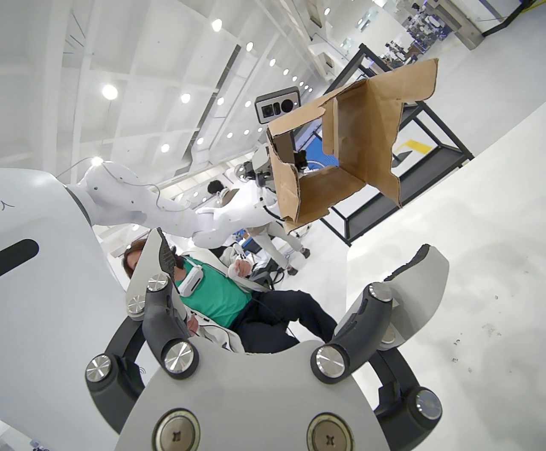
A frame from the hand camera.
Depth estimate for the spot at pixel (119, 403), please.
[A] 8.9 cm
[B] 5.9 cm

B

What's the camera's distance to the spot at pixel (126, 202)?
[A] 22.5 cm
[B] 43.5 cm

B

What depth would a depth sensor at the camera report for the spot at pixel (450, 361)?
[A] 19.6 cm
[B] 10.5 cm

A

